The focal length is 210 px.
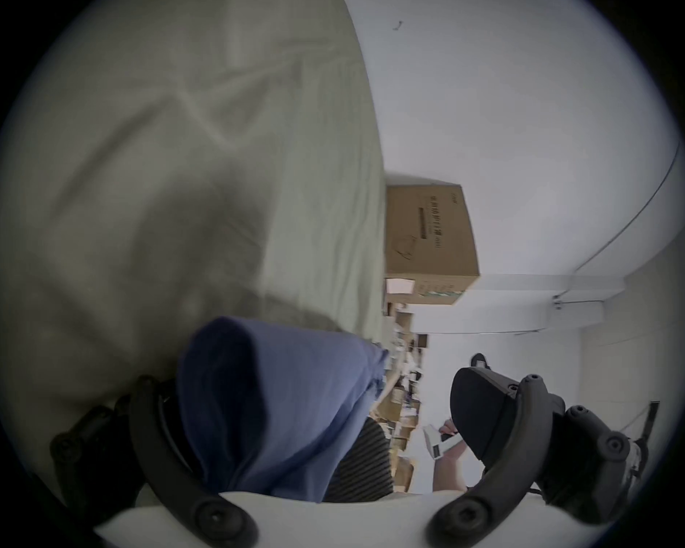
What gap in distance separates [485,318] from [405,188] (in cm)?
292.7

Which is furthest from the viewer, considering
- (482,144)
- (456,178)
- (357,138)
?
(456,178)

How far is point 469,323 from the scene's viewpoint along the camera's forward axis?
115.67 inches

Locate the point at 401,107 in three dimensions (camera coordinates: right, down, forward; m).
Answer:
(0.269, -0.755, 0.716)

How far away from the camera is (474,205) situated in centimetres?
120.9

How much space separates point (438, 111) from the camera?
688 mm

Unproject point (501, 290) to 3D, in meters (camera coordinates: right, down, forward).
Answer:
(2.031, 0.202, 2.137)

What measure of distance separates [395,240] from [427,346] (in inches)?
108.79

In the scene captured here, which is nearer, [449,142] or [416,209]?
[449,142]

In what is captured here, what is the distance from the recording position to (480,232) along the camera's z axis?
143.7 centimetres

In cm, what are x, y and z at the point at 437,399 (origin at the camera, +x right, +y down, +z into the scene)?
(157.7, 207.5, 277.0)

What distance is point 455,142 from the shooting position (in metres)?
0.82

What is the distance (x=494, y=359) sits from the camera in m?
2.72

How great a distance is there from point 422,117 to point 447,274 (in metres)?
0.77

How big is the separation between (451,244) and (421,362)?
277.5 centimetres

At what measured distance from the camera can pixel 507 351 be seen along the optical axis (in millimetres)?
2695

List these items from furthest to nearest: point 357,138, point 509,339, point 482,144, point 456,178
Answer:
point 509,339 > point 456,178 > point 482,144 > point 357,138

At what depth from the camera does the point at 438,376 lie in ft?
9.58

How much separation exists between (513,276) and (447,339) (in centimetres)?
153.9

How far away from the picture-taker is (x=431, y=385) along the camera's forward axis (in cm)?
289.6

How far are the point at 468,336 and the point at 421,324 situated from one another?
90.7 centimetres

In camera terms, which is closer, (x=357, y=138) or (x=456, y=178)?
(x=357, y=138)

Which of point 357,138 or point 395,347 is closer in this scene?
point 357,138
